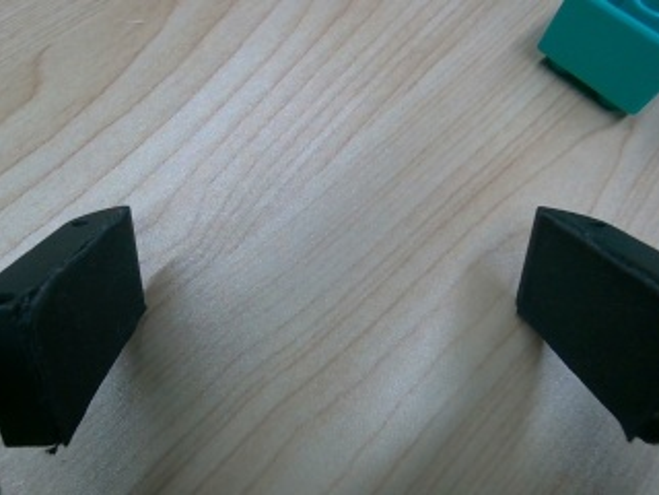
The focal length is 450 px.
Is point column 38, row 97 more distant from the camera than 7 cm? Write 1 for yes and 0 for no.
1

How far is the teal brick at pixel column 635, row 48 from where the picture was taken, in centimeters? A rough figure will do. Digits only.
11

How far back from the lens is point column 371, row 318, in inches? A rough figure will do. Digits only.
4

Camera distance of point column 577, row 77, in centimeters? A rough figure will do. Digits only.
12

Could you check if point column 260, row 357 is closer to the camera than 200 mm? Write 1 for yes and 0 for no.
1

